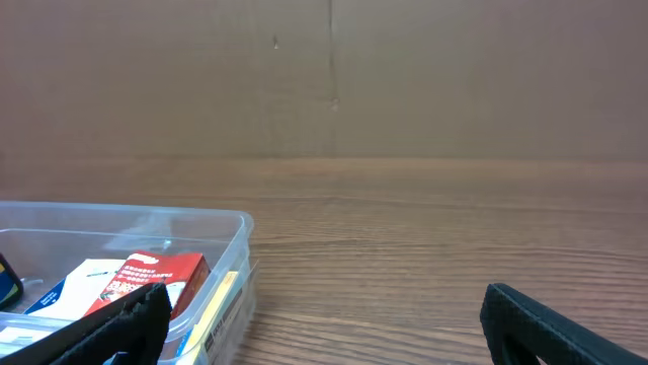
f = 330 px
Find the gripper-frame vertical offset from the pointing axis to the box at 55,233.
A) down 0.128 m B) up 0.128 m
A) down 0.128 m
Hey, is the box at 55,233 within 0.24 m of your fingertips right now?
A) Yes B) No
B) No
